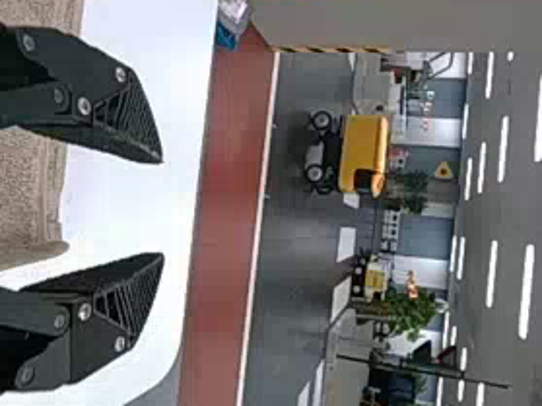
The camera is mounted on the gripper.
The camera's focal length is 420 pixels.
(1) Would you say the spot at pixel (513, 313) is behind the spot at pixel (162, 350), depth-wise, from the camera's view?
Solution: Yes.
(2) what's the gap in depth from the spot at pixel (513, 389) to the spot at pixel (461, 397)
Use metres. Roughly is fine.
Solution: Roughly 3.7 m farther from the camera.
(3) How far away from the viewer does the spot at pixel (416, 32) sit in metres? Roughly is fine.
Solution: About 2.3 m.
(4) Could you work out the distance between the spot at pixel (323, 10) and the spot at pixel (513, 313) in metres? Roughly is fine.
Solution: About 5.6 m apart.
(5) How far is the spot at pixel (362, 181) from me, looking through this camera in metres? Roughly is fine.
Solution: About 3.8 m from the camera.
(6) In three-dimensional space, how far apart are the spot at pixel (461, 397) and the spot at pixel (162, 350) in metres? Roughly is fine.
Solution: Roughly 10.9 m.
(7) what is distance of the spot at pixel (323, 10) to the camera
Use metres. Roughly is fine.
Solution: The camera is 2.2 m from the spot at pixel (323, 10).
